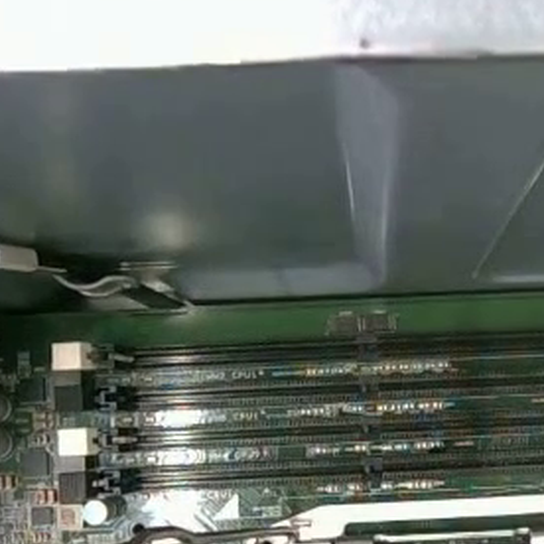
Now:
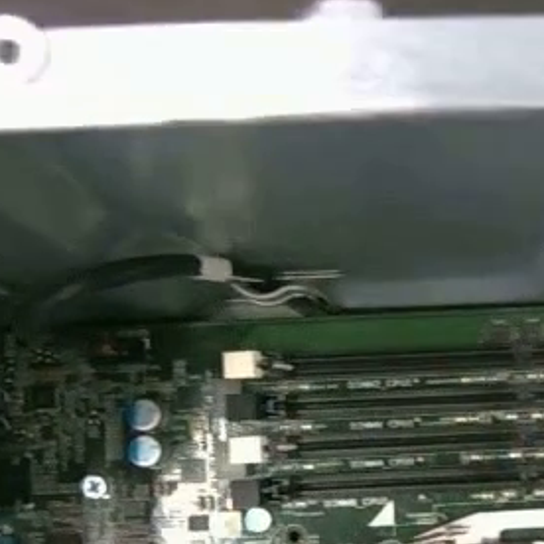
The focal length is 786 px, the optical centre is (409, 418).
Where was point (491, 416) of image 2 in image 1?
[336, 408]
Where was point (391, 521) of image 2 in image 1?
[235, 514]
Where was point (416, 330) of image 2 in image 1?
[260, 321]
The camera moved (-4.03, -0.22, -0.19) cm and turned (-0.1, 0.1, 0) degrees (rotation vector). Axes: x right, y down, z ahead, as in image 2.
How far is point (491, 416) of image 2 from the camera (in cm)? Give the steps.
In image 1: (336, 408)
Lens distortion: small
Corrected for the turn = (336, 408) rotated by (0.1, -0.1, 0) degrees = (335, 407)
Disparity in x = 335 - 491 = -156 px
Pixels from centre = 335 - 409 = -74 px
Depth = (focal length * move right - pixels from centre * move ahead) / disparity = (786 * (-4.03) - (-74) * (-0.19)) / (-156) = (-3167.58 - 14.06) / (-156) = -3181.64 / (-156) = 20.4 cm
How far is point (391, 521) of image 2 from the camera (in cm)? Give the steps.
In image 1: (235, 514)
Lens distortion: small
Corrected for the turn = (235, 514) rotated by (0.1, -0.1, 0) degrees = (234, 513)
Disparity in x = 234 - 391 = -157 px
Pixels from centre = 234 - 409 = -175 px
Depth = (focal length * move right - pixels from centre * move ahead) / disparity = (786 * (-4.03) - (-175) * (-0.19)) / (-157) = (-3167.58 - 33.25) / (-157) = -3200.83 / (-157) = 20.4 cm
